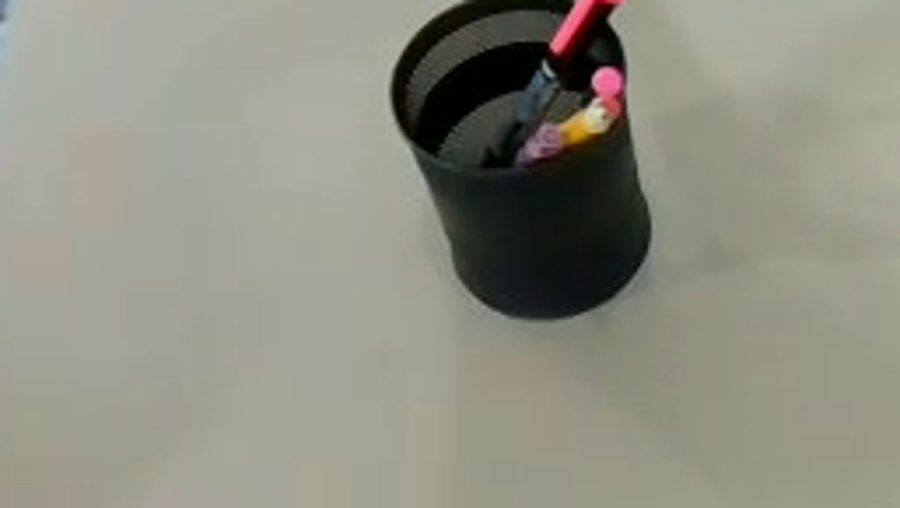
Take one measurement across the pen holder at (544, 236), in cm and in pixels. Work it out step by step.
Actual span: about 12.5 cm
Edge pixels: (471, 0), (593, 306)
Span in the image = sqrt((593 - 471)^2 + (306 - 0)^2) = 329 px
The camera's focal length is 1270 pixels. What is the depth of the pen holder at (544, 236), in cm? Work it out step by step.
Distance from the camera = focal length * actual span / span in the image = 1270 * 12.5 / 329 = 48.3 cm
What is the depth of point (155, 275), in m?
0.55
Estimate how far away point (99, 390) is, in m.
0.53
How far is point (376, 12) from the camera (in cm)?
58.5
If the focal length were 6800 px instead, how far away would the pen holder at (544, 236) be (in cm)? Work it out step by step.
Distance from the camera = focal length * actual span / span in the image = 6800 * 12.5 / 329 = 258.4 cm
